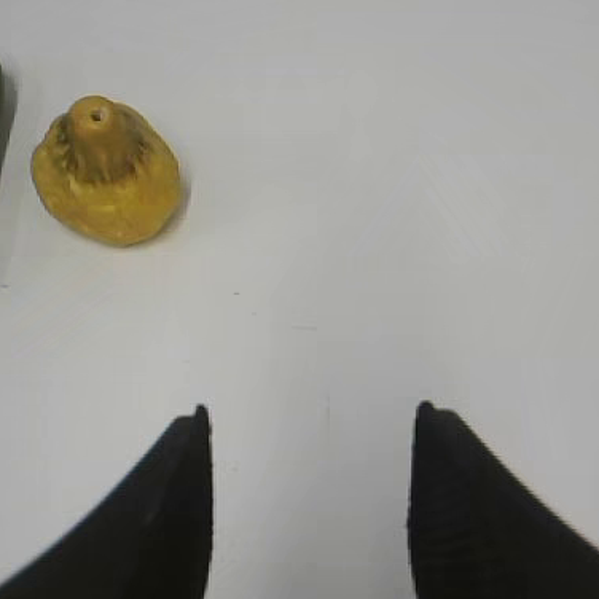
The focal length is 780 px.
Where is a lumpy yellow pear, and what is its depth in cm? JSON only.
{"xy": [102, 166], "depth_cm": 36.7}
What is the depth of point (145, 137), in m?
0.39
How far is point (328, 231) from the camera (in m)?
0.43
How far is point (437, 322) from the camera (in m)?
0.41
